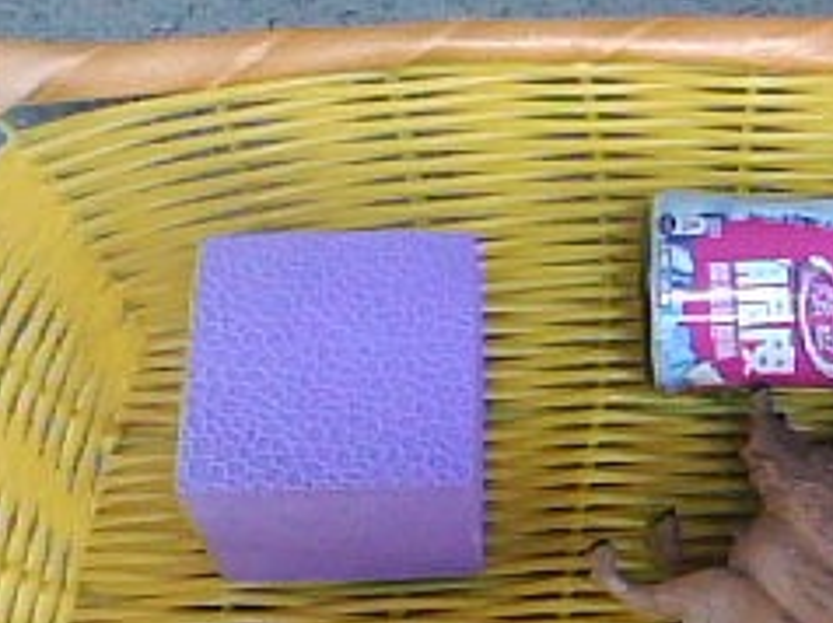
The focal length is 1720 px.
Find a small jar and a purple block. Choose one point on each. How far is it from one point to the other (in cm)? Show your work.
Small jar: pixel (789, 292), depth ~ 38.8 cm
Purple block: pixel (330, 421), depth ~ 35.5 cm
Difference across the image ~ 10.1 cm
Depth difference = 38.8 - 35.5 = 3.3 cm
Distance = sqrt(difference across the image**2 + depth difference**2) = sqrt(10.1**2 + 3.3**2) = 10.6 cm
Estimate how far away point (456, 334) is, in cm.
36.5
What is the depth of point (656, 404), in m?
0.422
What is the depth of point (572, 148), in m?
0.419
